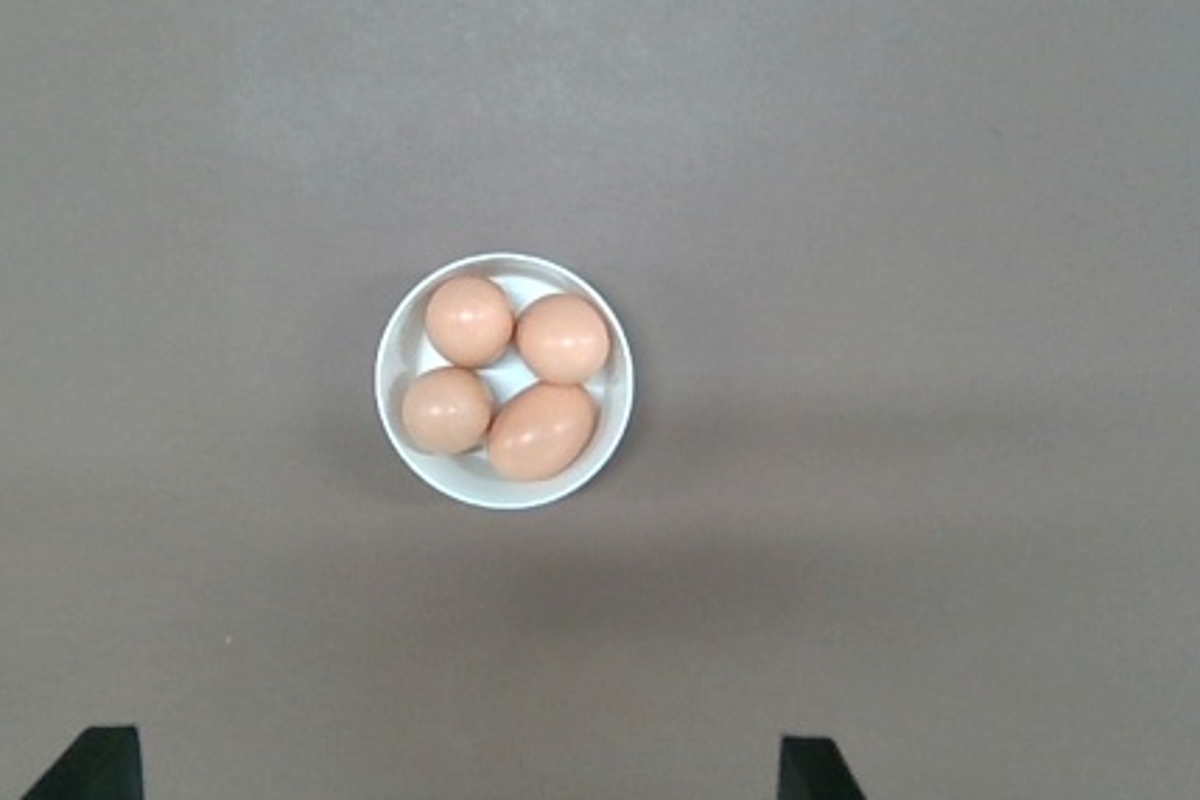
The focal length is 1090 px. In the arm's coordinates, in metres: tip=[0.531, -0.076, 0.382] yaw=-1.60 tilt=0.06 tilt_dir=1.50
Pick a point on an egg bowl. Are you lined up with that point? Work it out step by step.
Egg bowl: at (395, 376)
Where the gripper would land: (558, 408)
Gap right in the picture ≈ -0.077 m
Gap up in the picture ≈ 0.015 m
Picture right, in the arm's axes = (cos(yaw), sin(yaw)) = (cos(-1.60), sin(-1.60)) = (-0.029, -1.000)
Picture up, in the arm's axes = (-sin(yaw), cos(yaw)) = (1.000, -0.029)
Move = gap right × picture right + gap up × picture up = -0.077 × (-0.029, -1.000) + 0.015 × (1.000, -0.029) = (0.017, 0.077) m
Goal = tip + move = (0.531, -0.076) + (0.017, 0.077) = (0.548, 0.001) m
Distance to move = √(0.017² + 0.077²) = 0.079 m
Lined up (within 0.02 m)? 0.079 ≥ 0.02, so no
